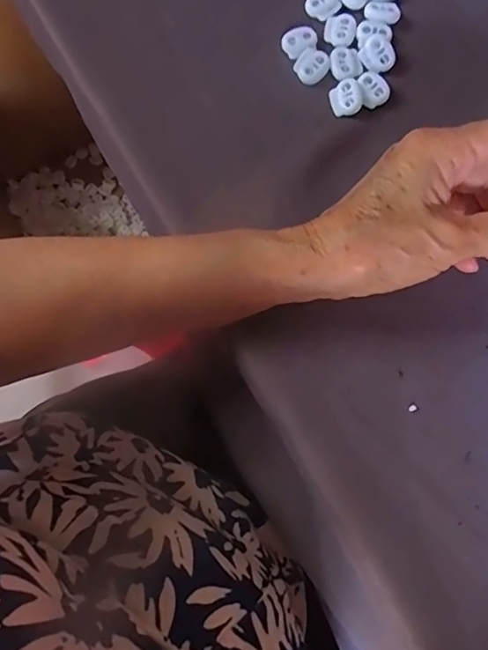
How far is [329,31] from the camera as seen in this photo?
333mm

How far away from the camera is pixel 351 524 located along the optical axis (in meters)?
0.287

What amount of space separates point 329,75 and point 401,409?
211 millimetres

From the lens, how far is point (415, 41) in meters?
0.332

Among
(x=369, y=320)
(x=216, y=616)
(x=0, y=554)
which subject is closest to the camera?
(x=0, y=554)

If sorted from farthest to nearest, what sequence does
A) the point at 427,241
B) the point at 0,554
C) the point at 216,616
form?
the point at 216,616
the point at 427,241
the point at 0,554

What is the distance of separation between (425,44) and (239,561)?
338mm

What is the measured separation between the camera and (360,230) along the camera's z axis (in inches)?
9.51

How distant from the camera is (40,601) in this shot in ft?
0.678

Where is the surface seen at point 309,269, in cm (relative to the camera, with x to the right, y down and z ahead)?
(3.1, -2.6, 24.7)

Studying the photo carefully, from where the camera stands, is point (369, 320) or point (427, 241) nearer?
point (427, 241)

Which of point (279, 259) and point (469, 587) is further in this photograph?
point (469, 587)

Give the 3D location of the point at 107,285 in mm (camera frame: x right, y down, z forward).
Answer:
(-68, -20, 260)

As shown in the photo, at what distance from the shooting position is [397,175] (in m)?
0.245

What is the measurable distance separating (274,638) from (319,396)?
133 millimetres

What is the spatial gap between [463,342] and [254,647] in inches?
7.88

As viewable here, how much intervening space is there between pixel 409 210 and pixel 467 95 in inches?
5.48

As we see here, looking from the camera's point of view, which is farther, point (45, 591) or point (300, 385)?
point (300, 385)

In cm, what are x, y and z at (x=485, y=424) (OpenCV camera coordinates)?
(13.3, 5.5, 28.7)

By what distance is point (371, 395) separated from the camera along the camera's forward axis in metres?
0.291

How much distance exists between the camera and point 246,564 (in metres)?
0.303

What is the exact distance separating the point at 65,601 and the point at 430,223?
9.10 inches

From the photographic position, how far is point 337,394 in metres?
0.293
